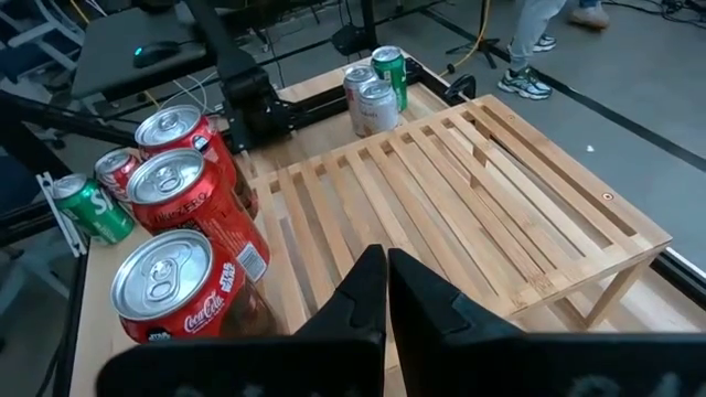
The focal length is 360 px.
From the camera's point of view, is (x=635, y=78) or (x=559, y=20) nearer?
(x=635, y=78)

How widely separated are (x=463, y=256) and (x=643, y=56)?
8.654 ft

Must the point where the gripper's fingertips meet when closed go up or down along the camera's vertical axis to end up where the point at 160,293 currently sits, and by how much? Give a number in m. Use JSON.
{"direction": "down", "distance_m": 0.030}

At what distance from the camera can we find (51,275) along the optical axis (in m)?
1.55

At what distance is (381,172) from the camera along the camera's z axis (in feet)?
1.31

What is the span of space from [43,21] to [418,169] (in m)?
2.94

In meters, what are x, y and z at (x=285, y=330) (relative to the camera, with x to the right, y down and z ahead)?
(-0.061, 0.108, 0.292)

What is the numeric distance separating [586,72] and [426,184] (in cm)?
233.2

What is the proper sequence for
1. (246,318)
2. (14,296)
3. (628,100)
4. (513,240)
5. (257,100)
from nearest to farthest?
(246,318)
(513,240)
(257,100)
(14,296)
(628,100)

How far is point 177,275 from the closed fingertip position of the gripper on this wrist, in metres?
0.13

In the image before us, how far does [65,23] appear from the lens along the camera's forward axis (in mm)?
2242

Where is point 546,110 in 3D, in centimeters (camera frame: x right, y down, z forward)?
(103.5, -48.4, 196.8)

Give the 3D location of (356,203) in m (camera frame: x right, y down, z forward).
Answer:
(-0.003, 0.006, 0.372)

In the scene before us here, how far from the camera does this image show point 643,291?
0.43 metres

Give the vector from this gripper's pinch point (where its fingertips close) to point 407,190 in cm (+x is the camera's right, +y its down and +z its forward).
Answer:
(3.9, -2.7, 26.4)

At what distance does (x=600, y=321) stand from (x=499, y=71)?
219.6cm

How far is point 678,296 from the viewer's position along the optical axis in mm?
418

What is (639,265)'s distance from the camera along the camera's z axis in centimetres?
30.6

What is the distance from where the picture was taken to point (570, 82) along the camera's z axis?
2108 mm

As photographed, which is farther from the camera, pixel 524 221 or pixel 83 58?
pixel 83 58

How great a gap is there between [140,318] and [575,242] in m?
0.32

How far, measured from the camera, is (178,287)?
179mm

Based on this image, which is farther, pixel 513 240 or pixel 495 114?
pixel 495 114

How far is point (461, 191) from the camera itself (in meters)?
0.36

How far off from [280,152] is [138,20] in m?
0.93

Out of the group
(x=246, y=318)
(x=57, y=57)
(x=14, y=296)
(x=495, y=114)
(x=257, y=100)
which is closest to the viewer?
(x=246, y=318)

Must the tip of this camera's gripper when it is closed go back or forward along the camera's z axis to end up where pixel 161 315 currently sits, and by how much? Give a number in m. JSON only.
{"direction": "forward", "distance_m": 0.061}
